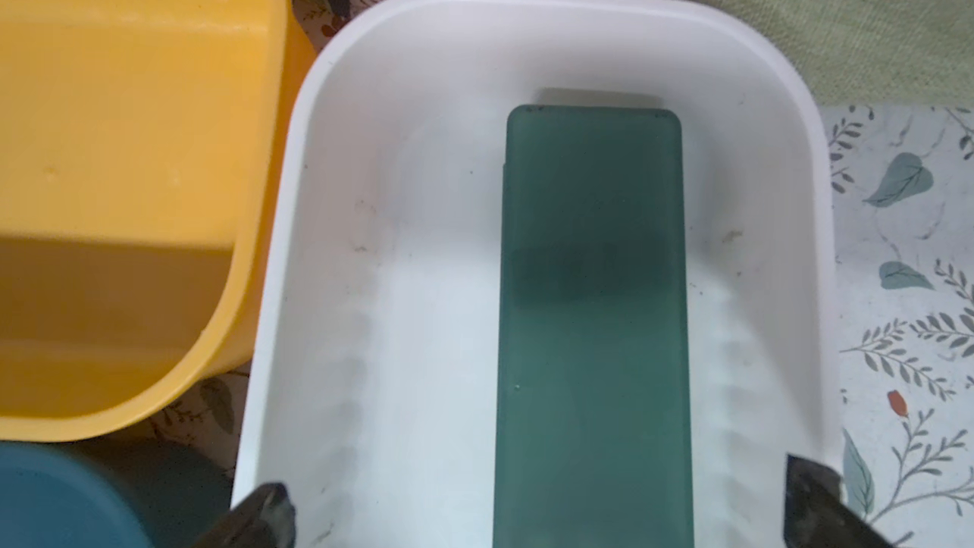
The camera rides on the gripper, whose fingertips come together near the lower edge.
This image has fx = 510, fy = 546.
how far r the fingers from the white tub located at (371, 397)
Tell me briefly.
My estimate: 12.6 cm.
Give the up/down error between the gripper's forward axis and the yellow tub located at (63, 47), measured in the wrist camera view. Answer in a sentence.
You need 5.3 cm up.
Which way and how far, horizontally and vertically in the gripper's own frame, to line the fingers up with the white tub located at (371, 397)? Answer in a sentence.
You'd move 6.8 cm to the left and 5.8 cm down.
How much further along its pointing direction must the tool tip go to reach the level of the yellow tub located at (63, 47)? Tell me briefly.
16.9 cm ahead.
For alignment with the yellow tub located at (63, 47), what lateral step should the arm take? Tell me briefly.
Estimate: 21.3 cm to the left.
